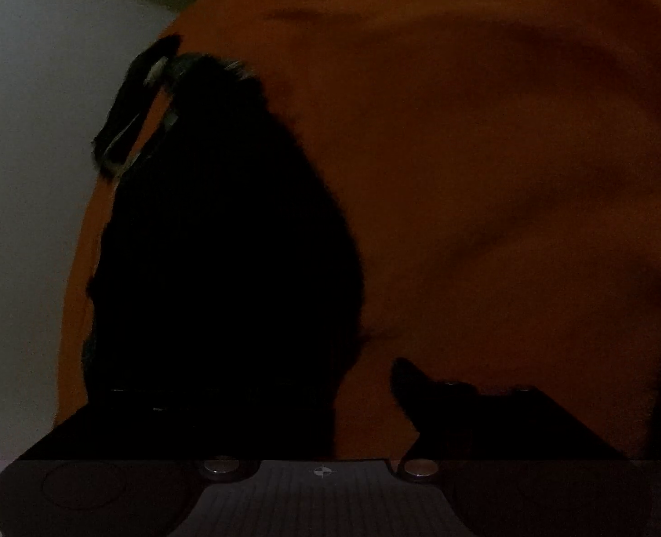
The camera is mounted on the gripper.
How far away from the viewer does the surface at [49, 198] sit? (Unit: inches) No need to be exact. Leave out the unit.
31

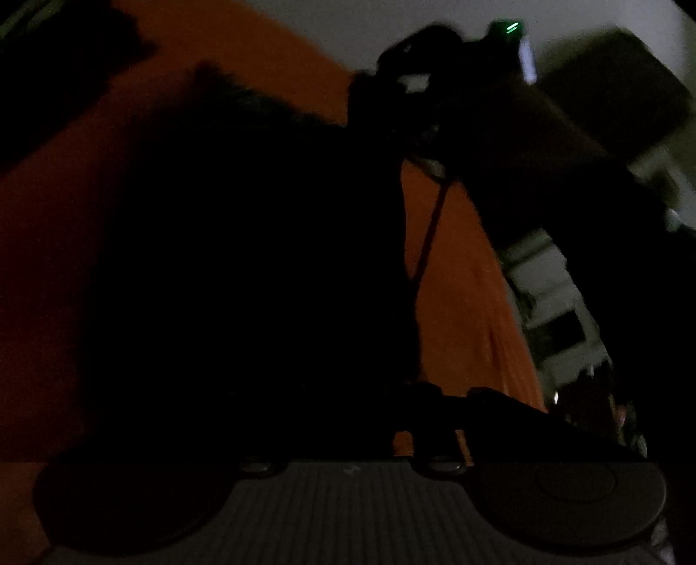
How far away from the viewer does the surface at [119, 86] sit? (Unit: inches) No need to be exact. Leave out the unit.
7

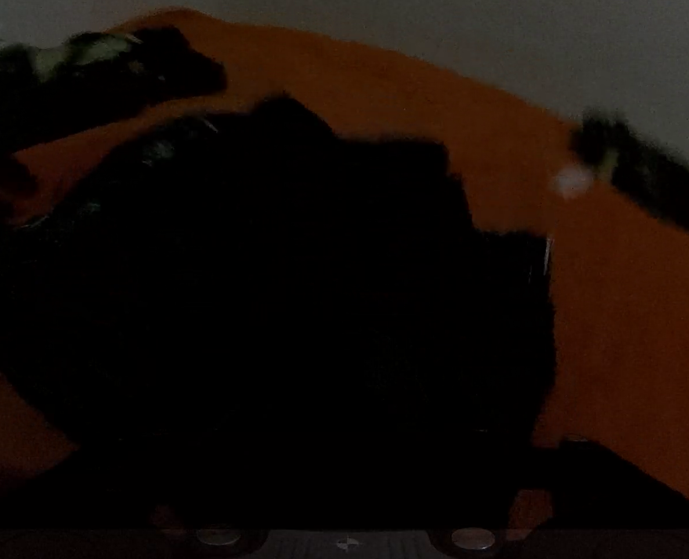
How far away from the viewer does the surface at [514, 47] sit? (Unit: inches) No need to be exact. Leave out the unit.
34

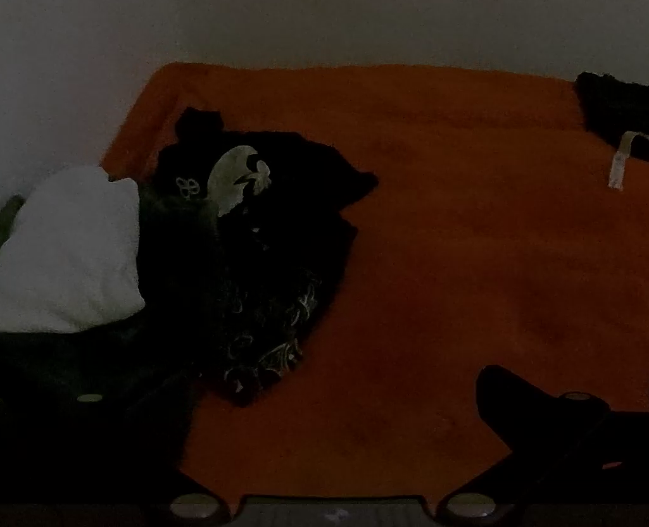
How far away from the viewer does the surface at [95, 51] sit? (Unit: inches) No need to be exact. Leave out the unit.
30

